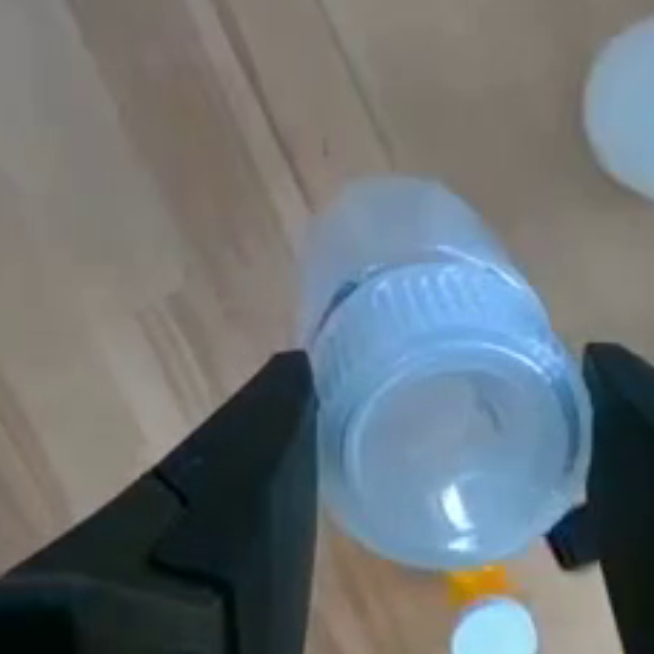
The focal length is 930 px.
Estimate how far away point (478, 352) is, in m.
0.094
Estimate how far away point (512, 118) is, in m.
0.172
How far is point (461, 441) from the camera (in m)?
0.098
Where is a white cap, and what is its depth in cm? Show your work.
Location: (495, 632)
Opposite edges: (452, 641), (535, 641)
Size in pixels = 535 - 452 = 83 px
True size: about 2.6 cm
Depth = focal length * true size / size in pixels = 930 * 2.6 / 83 = 29.1 cm
